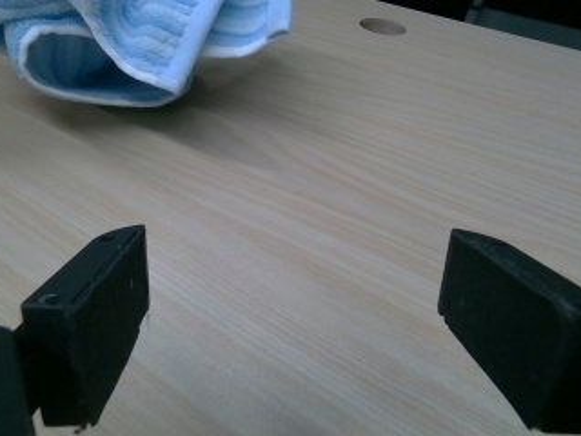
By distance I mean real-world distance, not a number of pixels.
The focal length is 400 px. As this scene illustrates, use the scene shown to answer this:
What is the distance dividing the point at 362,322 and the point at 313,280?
28 millimetres

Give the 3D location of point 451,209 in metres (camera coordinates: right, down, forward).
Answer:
(0.088, -0.005, 0.226)

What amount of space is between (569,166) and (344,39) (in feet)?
0.733

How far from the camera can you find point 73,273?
71 mm

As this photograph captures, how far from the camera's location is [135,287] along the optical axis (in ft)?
0.288

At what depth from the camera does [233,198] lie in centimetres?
21.1

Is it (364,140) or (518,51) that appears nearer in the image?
(364,140)

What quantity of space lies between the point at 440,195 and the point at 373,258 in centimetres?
7.0

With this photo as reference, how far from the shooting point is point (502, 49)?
0.409m

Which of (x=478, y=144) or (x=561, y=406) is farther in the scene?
(x=478, y=144)

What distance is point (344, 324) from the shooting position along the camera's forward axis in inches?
6.52

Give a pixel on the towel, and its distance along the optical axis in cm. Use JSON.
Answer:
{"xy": [124, 46], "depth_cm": 20.4}

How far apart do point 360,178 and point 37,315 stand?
0.198 m

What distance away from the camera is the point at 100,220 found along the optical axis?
187mm

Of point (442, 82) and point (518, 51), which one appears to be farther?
point (518, 51)

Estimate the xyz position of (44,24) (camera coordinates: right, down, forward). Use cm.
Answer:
(-12.5, -9.9, 18.9)

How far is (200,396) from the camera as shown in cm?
13.7

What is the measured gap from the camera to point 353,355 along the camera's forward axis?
6.17 inches
